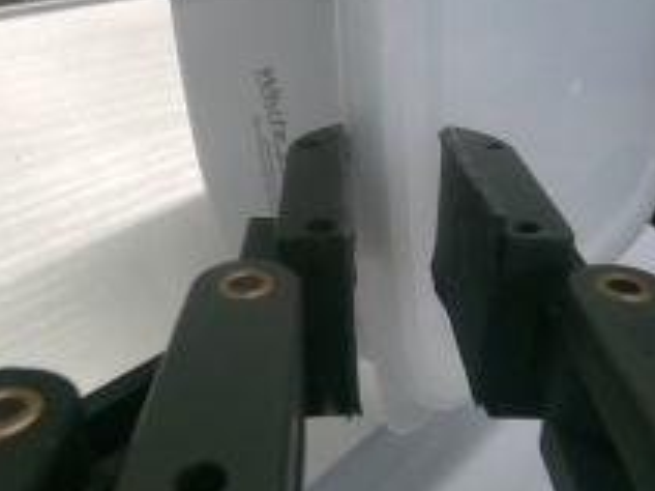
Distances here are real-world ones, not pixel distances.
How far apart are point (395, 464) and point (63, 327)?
0.633 ft

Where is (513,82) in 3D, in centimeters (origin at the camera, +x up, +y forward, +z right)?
(4.0, 16.1, 4.5)

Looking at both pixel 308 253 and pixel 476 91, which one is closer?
pixel 308 253

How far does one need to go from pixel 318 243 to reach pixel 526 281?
0.025 metres

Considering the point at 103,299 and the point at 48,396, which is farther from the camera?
the point at 103,299

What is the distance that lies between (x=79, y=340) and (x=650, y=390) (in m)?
0.339

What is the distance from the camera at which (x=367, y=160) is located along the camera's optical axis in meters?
0.121

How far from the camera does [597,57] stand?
17.4cm

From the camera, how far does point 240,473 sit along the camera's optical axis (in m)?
0.052

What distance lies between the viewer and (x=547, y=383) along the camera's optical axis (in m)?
0.081

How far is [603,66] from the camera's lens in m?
0.177

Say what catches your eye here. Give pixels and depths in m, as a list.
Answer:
- container (498, 17): 0.146 m

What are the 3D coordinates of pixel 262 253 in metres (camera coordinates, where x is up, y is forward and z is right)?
(-0.001, 0.089, -0.008)

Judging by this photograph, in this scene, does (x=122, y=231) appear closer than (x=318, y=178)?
No

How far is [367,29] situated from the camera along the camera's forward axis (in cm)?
11.0

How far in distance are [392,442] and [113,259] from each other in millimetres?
193

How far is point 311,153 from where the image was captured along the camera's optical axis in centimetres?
10.5

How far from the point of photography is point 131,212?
42.9cm
